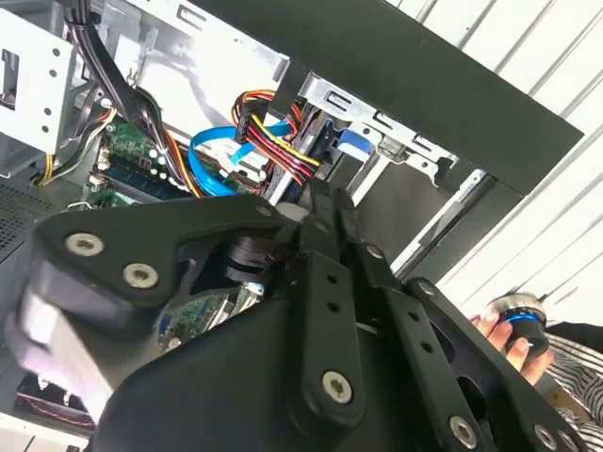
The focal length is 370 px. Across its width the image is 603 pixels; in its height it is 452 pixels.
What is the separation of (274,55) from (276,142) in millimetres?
47

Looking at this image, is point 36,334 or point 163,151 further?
point 163,151

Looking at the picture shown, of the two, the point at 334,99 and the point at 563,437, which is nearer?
the point at 563,437

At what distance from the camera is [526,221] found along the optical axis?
0.393m

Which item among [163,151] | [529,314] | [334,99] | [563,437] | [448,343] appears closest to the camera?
[563,437]

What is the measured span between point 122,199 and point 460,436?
0.383 metres

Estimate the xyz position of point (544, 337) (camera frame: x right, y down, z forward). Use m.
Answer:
(0.280, 0.132, 0.424)

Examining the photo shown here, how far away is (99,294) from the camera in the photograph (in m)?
0.066

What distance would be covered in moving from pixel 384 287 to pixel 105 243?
0.071 metres

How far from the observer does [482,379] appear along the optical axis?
0.098 meters

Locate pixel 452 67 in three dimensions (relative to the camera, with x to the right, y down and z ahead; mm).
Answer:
(62, -63, 150)

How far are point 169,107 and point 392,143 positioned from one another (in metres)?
0.236

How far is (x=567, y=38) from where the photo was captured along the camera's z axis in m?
0.298

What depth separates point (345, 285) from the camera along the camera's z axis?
0.094 m

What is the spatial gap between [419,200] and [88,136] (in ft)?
0.970

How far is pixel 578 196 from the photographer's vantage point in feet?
1.224

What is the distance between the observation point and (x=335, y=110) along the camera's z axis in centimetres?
16.8

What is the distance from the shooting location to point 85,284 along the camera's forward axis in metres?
0.066

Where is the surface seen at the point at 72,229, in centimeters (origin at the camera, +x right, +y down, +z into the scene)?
(-4.6, 0.1, 7.4)

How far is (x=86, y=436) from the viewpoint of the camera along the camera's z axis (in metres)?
0.346

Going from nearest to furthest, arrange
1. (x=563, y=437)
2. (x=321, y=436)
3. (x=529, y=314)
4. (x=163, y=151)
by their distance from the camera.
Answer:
(x=321, y=436) → (x=563, y=437) → (x=163, y=151) → (x=529, y=314)

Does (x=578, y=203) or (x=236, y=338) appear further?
(x=578, y=203)

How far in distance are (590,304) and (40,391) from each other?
2.020 feet
